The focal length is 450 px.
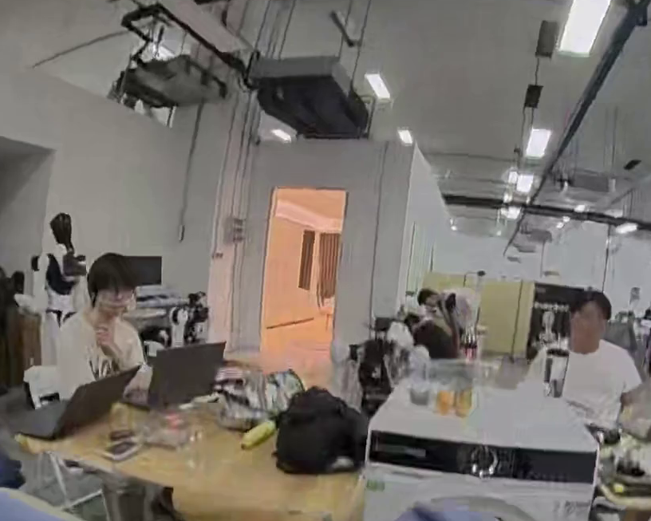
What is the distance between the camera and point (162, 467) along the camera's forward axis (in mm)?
1005

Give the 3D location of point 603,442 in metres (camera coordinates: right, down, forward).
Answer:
(0.847, 0.552, 1.129)

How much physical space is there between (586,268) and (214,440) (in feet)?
24.491

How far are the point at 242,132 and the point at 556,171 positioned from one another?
5343 millimetres

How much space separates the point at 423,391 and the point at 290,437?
42.7cm

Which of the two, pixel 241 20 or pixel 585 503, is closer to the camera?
pixel 585 503

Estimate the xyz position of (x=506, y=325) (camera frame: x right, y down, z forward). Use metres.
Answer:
(2.847, 0.984, 6.704)

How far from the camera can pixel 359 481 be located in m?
0.978

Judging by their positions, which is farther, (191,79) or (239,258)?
(239,258)

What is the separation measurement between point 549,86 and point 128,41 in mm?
6575

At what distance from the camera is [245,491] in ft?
3.025

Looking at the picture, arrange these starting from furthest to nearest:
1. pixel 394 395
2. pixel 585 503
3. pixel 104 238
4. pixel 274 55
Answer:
1. pixel 274 55
2. pixel 104 238
3. pixel 394 395
4. pixel 585 503

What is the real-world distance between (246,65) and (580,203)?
19.798 feet

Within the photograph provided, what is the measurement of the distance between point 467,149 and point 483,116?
2.413ft

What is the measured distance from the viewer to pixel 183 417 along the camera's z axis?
1.276m

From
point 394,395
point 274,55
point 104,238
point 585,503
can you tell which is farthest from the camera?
point 274,55

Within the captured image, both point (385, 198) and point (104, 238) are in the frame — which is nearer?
point (104, 238)

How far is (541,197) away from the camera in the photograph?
7487 mm

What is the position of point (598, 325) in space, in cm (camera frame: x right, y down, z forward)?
(124.7, 27.0, 180.5)

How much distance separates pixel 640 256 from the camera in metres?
6.515

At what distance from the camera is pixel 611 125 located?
7163mm

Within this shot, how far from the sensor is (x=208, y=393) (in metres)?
1.558

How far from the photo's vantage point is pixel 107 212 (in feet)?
17.034
